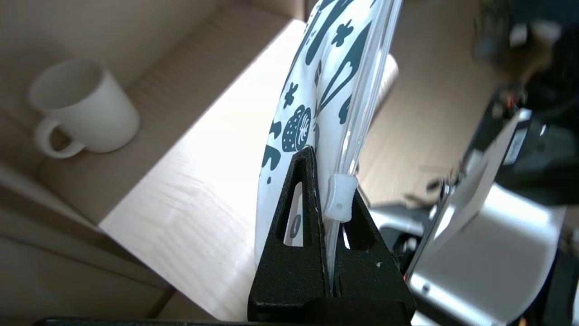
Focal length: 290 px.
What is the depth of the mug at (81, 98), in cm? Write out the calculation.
Physical size ≈ 11.7 cm
Edge pixels: (75, 59), (90, 151)
Size in pixels = √((90 − 75)² + (151 − 59)²) = 93 px
Depth = focal length × physical size ÷ size in pixels = 290 × 11.7 ÷ 93 = 36.5 cm
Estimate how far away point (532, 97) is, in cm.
52.9
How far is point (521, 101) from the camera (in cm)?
54.9
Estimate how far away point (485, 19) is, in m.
1.496
